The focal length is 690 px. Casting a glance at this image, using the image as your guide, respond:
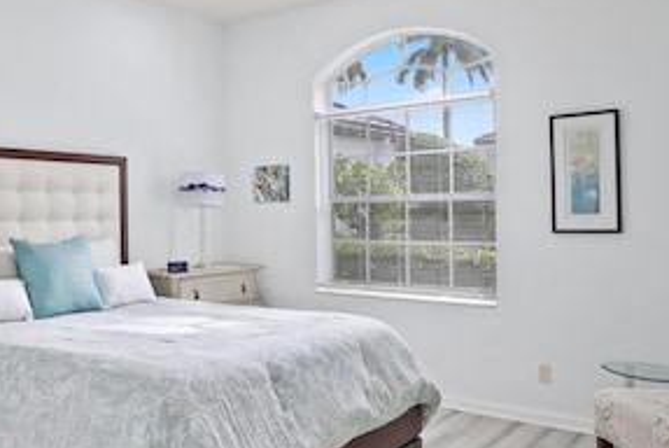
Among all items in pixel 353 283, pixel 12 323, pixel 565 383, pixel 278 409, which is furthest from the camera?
pixel 353 283

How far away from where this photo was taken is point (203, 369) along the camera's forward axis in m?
2.31

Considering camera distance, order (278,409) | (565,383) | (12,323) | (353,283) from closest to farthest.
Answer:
(278,409)
(12,323)
(565,383)
(353,283)

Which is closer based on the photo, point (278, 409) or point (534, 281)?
point (278, 409)

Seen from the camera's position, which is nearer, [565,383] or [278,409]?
[278,409]

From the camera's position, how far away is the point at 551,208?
4160 mm

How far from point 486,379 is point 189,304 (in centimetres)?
192

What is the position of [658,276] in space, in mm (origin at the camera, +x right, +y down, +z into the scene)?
(1715, 287, 3830)

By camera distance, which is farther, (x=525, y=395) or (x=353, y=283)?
(x=353, y=283)

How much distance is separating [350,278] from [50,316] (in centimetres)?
231

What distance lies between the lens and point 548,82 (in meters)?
4.17

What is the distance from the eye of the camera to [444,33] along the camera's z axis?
4.62 m

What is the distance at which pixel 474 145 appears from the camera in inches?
181

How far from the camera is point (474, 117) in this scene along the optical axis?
459 centimetres

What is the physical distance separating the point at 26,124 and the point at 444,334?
2.97m

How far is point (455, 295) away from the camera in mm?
4656

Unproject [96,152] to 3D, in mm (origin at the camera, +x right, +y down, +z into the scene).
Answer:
(-1624, -479, 4549)

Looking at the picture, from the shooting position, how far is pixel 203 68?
5413 millimetres

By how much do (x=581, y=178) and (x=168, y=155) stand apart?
2.85 meters

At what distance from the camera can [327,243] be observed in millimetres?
5210

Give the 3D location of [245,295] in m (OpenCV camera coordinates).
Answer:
(-0.68, 0.54, 5.10)

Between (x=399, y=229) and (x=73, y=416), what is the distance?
3.02 metres

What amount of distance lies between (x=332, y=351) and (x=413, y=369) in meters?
0.57
